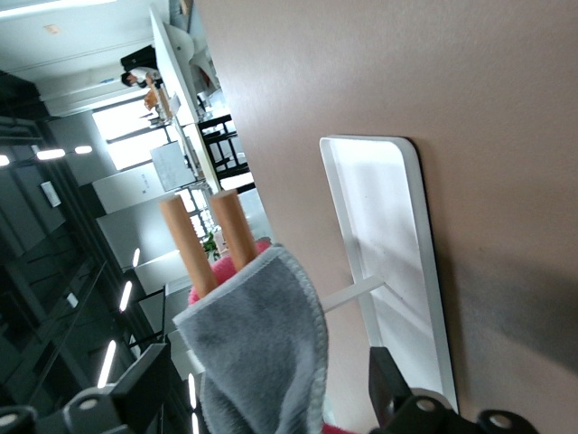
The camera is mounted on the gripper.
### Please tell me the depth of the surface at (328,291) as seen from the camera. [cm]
43.6 centimetres.

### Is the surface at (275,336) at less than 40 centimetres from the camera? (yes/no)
Yes.

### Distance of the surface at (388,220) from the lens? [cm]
21.9 centimetres.

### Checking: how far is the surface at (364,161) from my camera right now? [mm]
218 millimetres.

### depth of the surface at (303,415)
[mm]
149 millimetres.

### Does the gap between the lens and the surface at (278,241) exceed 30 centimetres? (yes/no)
Yes.

